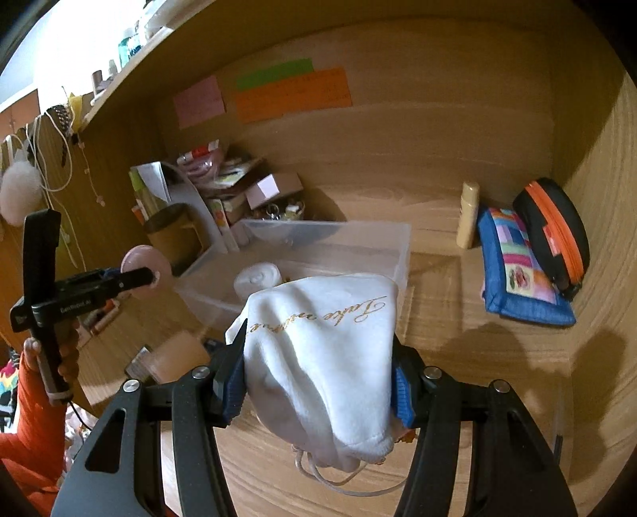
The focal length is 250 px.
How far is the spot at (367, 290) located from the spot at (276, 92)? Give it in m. 0.38 m
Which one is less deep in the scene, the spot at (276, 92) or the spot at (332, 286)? the spot at (332, 286)
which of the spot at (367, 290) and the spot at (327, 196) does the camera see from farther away the spot at (327, 196)
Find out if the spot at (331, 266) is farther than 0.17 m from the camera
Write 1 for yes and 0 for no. 1
